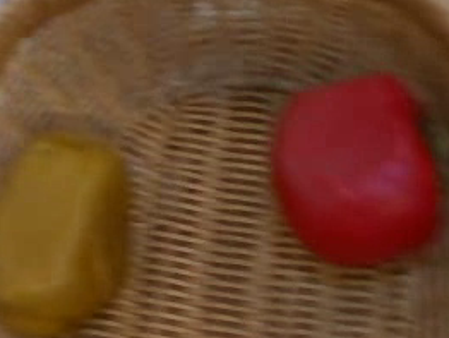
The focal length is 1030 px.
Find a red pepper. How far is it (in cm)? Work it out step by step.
Pixel: (355, 172)
Edge pixels: (326, 85), (381, 261)
Span in pixels = sqrt((381 - 326)^2 + (261 - 85)^2) = 184 px
Physical span: about 7.2 cm
Distance = focal length * physical span / span in pixels = 1030 * 7.2 / 184 = 40.3 cm
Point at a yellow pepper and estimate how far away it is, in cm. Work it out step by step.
Pixel: (57, 237)
Edge pixels: (38, 333), (81, 137)
Span in pixels = sqrt((81 - 38)^2 + (333 - 137)^2) = 201 px
Physical span: about 8.7 cm
Distance = focal length * physical span / span in pixels = 1030 * 8.7 / 201 = 44.6 cm
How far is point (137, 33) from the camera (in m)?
0.490
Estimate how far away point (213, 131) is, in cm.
48.9
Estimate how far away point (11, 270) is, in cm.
43.4
